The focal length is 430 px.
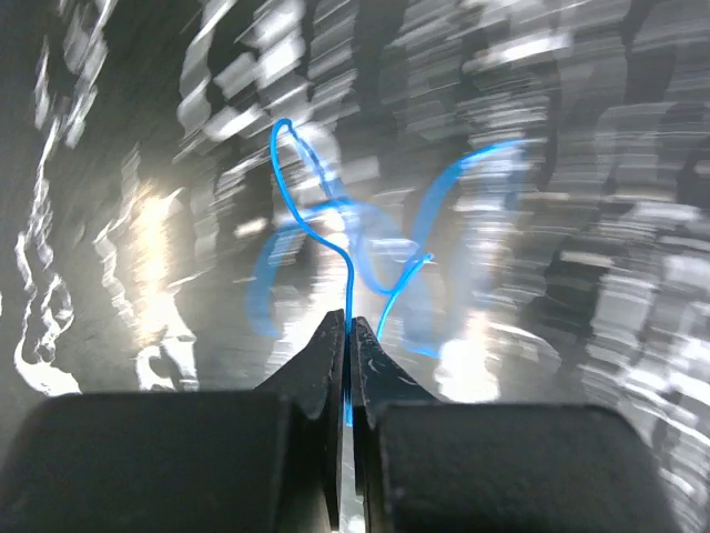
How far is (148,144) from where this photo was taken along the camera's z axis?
0.18 meters

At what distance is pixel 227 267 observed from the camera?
8.01 inches

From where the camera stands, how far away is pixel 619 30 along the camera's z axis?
210 mm

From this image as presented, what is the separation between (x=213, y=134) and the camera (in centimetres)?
18.8

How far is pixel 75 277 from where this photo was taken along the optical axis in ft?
0.63

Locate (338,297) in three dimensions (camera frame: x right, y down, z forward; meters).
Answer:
(-0.009, 0.013, 0.217)

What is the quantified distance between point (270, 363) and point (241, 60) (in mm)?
141

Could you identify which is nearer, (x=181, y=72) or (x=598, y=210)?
(x=181, y=72)

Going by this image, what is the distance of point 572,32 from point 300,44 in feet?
0.43

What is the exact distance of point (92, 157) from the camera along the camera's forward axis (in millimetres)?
182

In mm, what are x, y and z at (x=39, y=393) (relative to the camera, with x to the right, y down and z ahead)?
(-149, 58, 201)

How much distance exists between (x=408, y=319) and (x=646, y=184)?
15.0cm

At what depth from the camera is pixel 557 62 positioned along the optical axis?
208 mm

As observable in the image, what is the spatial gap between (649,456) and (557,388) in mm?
251

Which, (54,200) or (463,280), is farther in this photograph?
(463,280)

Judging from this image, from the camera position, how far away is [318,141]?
0.646 ft

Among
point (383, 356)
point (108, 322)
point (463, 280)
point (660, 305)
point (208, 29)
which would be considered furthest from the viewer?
point (660, 305)
